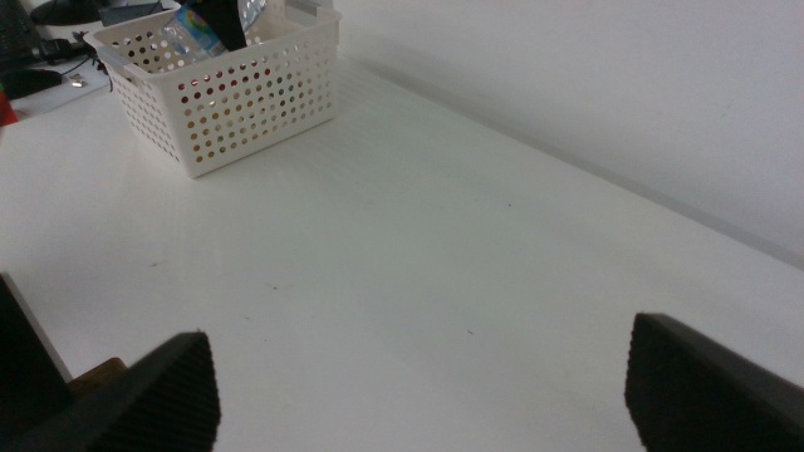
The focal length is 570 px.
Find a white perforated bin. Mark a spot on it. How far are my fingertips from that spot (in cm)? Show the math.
Where the fingertips would meet: pixel (428, 381), depth ≈ 11.9 cm
White perforated bin: pixel (214, 108), depth ≈ 66.4 cm
Ahead = object depth - fingertip depth = 66.4 - 11.9 = 54.5 cm
Right of the fingertips ≈ -21.7 cm
Down from the fingertips ≈ -17.2 cm
Straight-line distance = sqrt(ahead^2 + right^2 + down^2) = sqrt(54.5^2 + (-21.7)^2 + (-17.2)^2) = 61.1 cm
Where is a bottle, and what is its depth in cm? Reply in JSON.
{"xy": [189, 33], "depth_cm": 66.9}
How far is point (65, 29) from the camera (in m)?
0.998
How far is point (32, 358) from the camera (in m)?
0.478
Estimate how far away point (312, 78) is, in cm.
75.7
